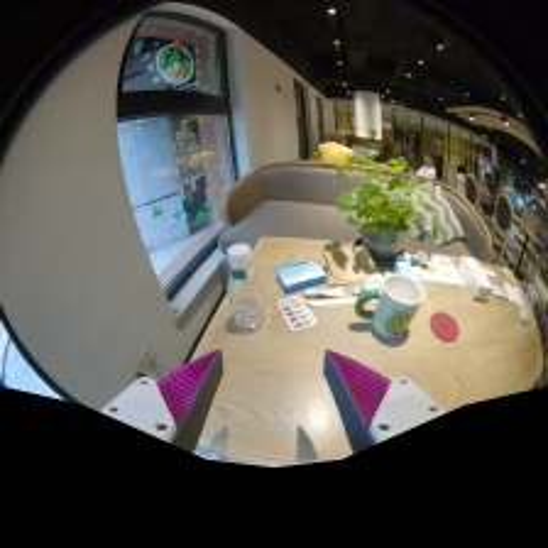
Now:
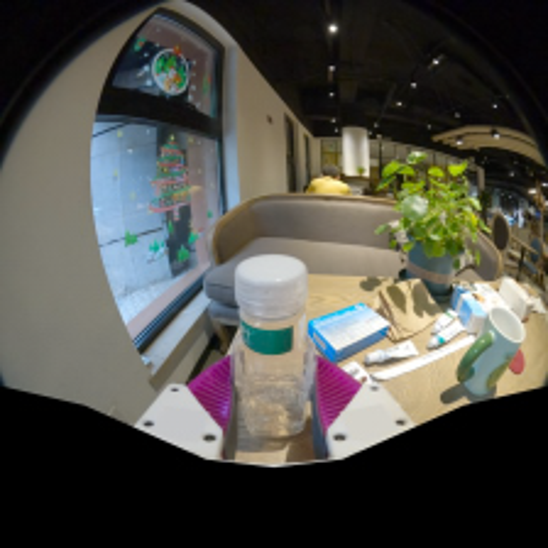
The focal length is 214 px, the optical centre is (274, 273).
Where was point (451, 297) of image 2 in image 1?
[394, 263]
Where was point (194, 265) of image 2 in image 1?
[210, 225]
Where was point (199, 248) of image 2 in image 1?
[214, 211]
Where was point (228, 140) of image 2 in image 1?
[237, 115]
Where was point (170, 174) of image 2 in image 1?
[186, 153]
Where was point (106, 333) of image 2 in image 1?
[144, 286]
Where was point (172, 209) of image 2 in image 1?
[189, 181]
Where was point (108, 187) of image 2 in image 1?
[135, 173]
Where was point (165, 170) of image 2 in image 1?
[181, 150]
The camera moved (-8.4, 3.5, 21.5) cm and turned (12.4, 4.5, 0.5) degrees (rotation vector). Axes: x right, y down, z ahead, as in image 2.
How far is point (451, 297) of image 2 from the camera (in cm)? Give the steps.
In image 1: (394, 263)
Lens distortion: too large to triangulate
Depth: about 32.9 cm
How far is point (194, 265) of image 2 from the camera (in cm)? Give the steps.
In image 1: (210, 225)
Lens distortion: small
Without the rotation = (210, 225) rotated by (-12.4, -4.5, -0.5) degrees = (193, 272)
Shift in y = 272 - 265 = 7 px, too small to triangulate
Depth: about 128.0 cm
